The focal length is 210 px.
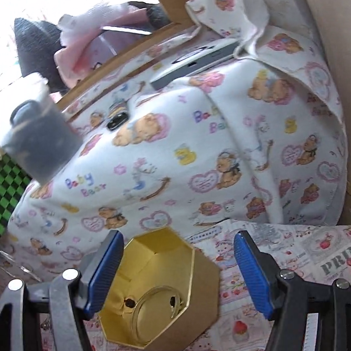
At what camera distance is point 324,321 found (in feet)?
0.159

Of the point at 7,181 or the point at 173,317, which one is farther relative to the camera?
the point at 7,181

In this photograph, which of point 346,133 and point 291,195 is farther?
point 291,195

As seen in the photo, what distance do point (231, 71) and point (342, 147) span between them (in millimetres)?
134

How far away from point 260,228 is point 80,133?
25.0 centimetres

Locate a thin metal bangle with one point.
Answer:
[147,309]

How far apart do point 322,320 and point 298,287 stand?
0.022 m

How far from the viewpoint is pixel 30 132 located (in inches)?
6.40

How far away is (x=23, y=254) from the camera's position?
23.3 centimetres

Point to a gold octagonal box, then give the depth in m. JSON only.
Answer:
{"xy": [200, 275], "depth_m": 0.141}

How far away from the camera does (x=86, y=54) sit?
0.277 metres

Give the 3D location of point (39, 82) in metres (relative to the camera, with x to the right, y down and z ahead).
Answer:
(-0.143, -0.098, 0.162)

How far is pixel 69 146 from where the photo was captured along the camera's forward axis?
7.72 inches

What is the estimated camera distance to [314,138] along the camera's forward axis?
0.177 meters

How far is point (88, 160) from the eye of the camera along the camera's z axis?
0.168 m

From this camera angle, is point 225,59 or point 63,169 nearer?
point 225,59

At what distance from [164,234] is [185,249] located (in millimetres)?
29

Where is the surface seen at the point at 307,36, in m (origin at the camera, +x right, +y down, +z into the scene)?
(0.117, -0.126, 0.122)

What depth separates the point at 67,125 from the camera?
199 millimetres
